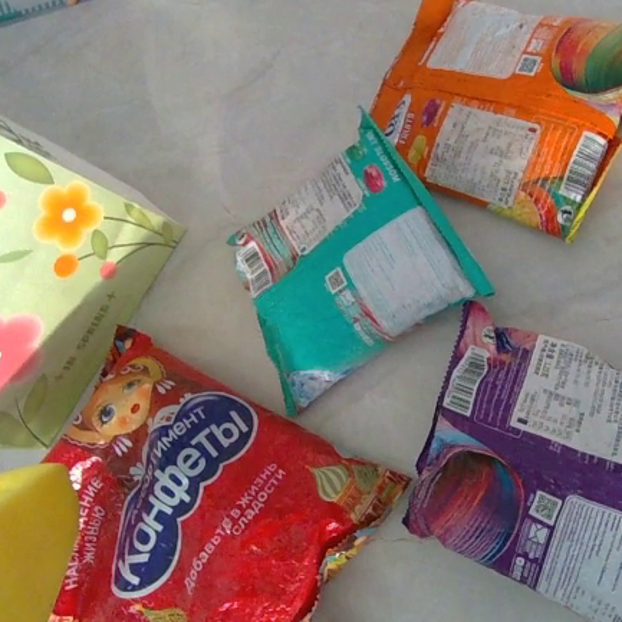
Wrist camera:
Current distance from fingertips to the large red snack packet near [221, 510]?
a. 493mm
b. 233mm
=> b
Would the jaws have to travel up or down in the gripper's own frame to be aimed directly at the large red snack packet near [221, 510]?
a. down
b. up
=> a
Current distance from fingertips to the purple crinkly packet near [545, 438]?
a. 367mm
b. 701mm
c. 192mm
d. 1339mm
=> c
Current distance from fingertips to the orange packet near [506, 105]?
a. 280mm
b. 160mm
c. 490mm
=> a
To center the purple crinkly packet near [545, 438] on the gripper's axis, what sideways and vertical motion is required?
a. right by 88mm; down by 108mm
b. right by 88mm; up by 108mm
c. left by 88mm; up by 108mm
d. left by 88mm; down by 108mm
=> a
